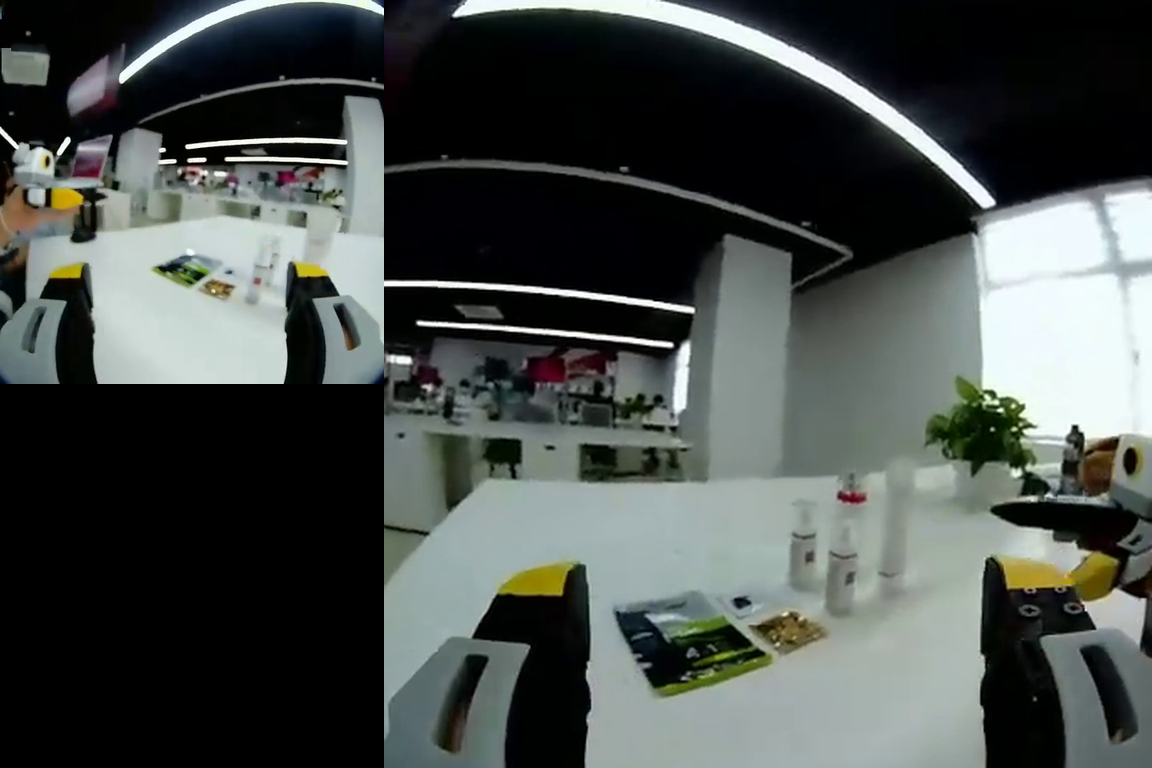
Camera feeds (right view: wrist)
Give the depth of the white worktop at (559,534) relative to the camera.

52.5 centimetres

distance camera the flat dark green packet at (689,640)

29.2 centimetres

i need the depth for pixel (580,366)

465.0 centimetres

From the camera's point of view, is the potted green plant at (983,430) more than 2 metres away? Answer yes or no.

no

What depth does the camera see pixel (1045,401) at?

181.1 centimetres

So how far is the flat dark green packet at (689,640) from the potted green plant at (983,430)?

93.1 centimetres

